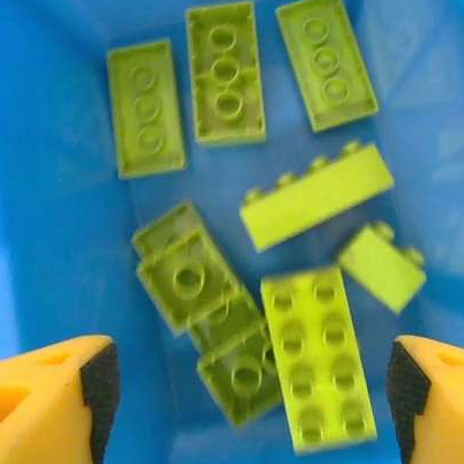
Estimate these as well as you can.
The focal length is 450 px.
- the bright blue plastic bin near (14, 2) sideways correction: 0.082 m left.
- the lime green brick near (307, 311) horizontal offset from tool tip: 0.021 m right.
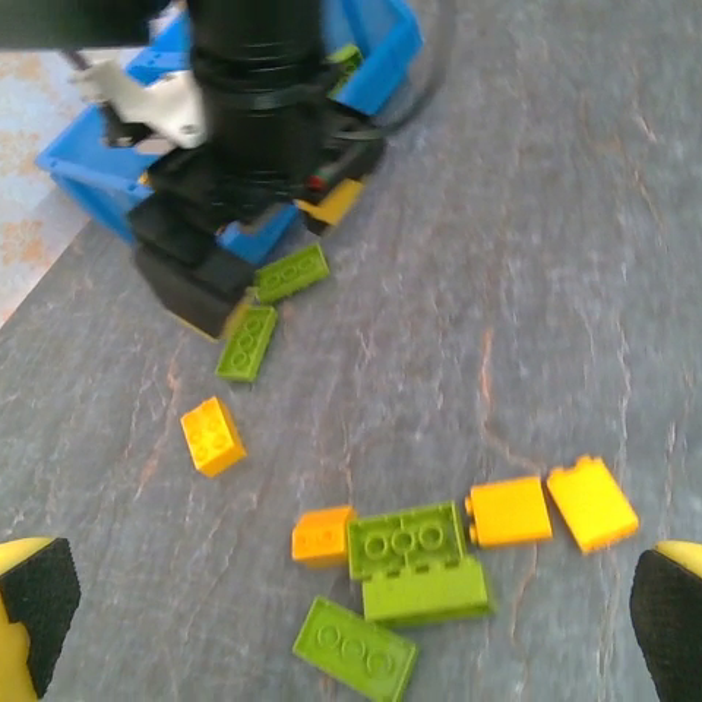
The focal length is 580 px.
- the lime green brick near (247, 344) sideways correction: 0.085 m left.
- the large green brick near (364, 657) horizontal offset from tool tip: 0.006 m right.
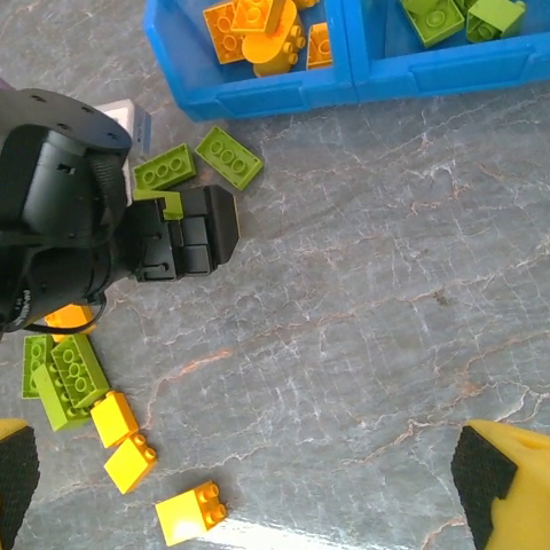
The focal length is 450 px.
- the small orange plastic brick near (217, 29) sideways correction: 0.024 m left.
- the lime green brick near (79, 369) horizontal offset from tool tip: 0.156 m left.
